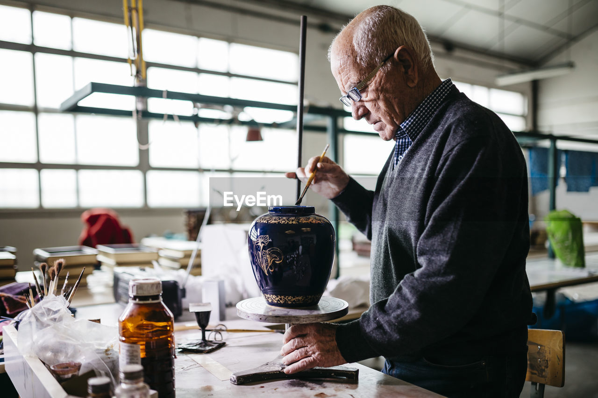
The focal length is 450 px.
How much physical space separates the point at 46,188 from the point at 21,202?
12.5 inches

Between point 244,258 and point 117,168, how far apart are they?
4714mm

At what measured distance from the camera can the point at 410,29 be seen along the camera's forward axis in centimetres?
109

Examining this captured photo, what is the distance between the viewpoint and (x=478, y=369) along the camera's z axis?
101cm

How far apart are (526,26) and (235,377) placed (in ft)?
31.7

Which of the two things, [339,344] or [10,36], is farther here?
[10,36]

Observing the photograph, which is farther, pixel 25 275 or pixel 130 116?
pixel 25 275

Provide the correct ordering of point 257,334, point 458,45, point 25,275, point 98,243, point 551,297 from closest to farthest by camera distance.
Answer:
point 257,334 → point 25,275 → point 551,297 → point 98,243 → point 458,45

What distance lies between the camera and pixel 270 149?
6180mm

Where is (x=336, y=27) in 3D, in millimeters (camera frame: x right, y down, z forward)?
(657, -2994, 7828)

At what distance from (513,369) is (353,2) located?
7.31 m

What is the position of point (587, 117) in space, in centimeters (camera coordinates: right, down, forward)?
(625, -178, 973)

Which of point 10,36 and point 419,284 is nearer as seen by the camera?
point 419,284

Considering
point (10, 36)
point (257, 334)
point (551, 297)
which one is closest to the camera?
point (257, 334)

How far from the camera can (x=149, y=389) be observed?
74 cm

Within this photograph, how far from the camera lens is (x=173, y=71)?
6.52 metres

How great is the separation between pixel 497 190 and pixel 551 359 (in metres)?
0.74

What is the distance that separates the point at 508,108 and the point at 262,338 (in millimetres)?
10904

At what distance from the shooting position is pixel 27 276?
2590 mm

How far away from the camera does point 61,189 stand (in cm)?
587

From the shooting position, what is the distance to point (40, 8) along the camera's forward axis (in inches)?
219

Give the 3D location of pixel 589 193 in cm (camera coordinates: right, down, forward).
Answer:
(222, -4, 342)

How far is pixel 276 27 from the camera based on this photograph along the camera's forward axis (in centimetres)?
731
